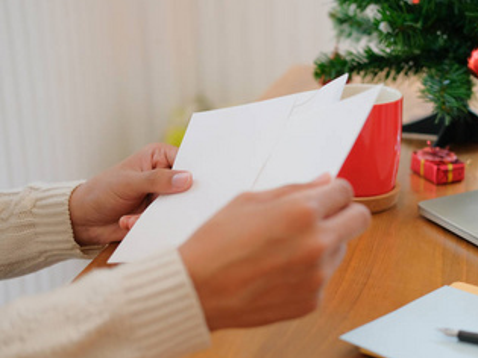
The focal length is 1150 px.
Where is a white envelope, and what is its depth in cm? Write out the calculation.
Location: (249, 158)
Edges: (110, 258), (380, 88)
Size in the image = sqrt((380 - 110)^2 + (258 - 88)^2) = 319 px
Actual size: about 21.9 cm
Depth = focal length * actual size / size in the image = 1150 * 21.9 / 319 = 78.9 cm
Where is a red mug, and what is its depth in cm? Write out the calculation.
Location: (375, 144)
Edges: (367, 196), (384, 87)
Size in the image = sqrt((384 - 367)^2 + (196 - 87)^2) = 110 px
Actual size: about 8.7 cm
Depth = focal length * actual size / size in the image = 1150 * 8.7 / 110 = 91.0 cm
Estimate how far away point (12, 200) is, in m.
0.863
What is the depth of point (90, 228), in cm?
87.0
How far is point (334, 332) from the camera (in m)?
0.733
